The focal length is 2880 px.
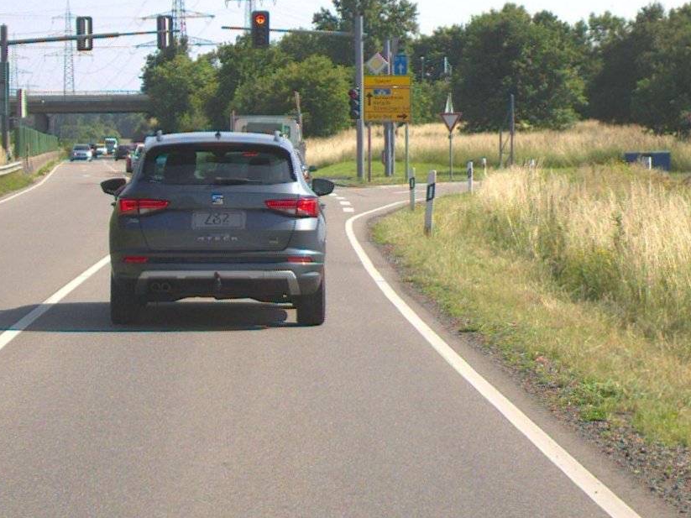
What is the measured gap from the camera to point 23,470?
13.1 metres

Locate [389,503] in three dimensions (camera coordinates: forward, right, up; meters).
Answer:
(12.17, 0.18, -1.02)

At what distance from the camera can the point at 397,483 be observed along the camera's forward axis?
12845mm

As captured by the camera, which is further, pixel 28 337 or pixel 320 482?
pixel 28 337

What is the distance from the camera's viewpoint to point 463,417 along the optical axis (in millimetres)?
15917

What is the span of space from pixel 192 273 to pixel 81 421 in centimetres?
721

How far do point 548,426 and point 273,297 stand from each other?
317 inches

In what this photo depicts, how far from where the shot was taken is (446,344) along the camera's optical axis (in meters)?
21.7

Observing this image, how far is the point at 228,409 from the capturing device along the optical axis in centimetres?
1629

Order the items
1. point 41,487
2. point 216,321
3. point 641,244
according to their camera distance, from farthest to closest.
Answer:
point 641,244
point 216,321
point 41,487

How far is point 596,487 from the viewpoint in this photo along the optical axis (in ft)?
42.0

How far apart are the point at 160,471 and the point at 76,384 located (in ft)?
15.7

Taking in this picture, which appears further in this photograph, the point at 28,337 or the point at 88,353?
the point at 28,337

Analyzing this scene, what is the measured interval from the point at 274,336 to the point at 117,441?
25.4ft

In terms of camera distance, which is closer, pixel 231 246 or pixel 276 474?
pixel 276 474

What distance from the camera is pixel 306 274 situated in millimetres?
22795

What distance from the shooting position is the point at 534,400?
16998 mm

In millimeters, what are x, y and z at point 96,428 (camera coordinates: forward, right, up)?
(15088, -1307, -886)

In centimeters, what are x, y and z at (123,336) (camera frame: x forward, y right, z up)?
(2222, -172, -59)

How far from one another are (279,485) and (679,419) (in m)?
3.33

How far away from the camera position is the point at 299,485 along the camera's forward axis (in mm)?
12768

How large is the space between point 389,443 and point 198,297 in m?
8.93

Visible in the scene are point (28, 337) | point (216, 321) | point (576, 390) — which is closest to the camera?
point (576, 390)
